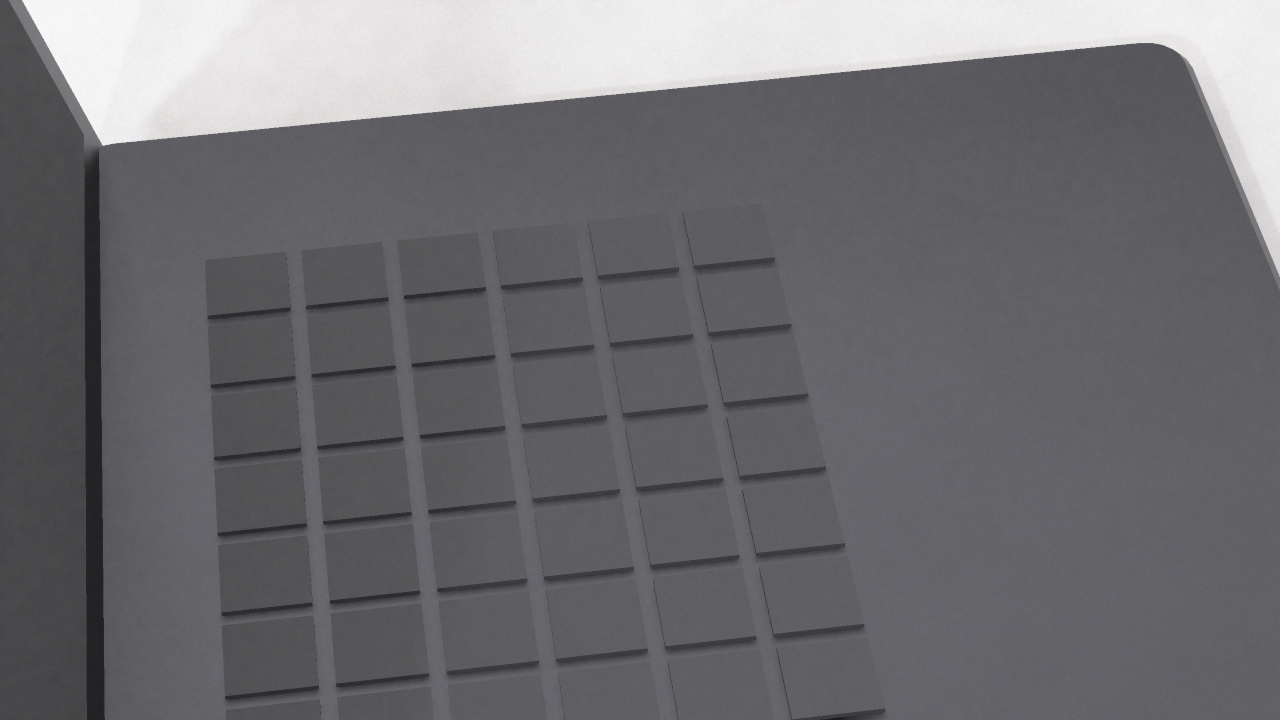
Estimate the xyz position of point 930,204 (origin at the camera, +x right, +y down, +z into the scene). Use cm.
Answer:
(5.8, -3.1, 60.7)

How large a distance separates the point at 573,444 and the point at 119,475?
0.274 feet

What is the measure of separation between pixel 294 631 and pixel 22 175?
0.10 m

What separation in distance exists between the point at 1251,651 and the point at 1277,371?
0.07m

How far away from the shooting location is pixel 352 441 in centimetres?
56.1

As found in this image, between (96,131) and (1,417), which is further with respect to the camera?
(96,131)

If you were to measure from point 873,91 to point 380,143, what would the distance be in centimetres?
10.3

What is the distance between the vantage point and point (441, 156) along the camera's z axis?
2.034 ft

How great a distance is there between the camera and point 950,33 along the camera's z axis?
665 millimetres

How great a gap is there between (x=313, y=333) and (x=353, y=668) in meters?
0.08

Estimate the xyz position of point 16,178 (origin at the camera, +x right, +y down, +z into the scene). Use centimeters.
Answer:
(-11.4, -3.3, 55.7)

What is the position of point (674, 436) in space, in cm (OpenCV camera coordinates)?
(0.6, 1.4, 56.1)

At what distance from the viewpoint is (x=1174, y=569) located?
0.54m

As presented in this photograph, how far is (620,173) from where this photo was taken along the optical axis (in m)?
0.61

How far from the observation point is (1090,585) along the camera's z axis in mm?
535

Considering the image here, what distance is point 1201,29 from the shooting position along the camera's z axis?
66.4 cm

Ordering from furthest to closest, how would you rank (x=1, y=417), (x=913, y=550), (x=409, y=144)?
(x=409, y=144) > (x=913, y=550) > (x=1, y=417)

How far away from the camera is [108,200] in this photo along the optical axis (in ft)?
2.01

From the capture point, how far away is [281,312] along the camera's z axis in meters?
0.59

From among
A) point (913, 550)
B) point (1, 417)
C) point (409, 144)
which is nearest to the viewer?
point (1, 417)

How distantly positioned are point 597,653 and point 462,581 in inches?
1.15

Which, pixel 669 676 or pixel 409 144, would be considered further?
pixel 409 144
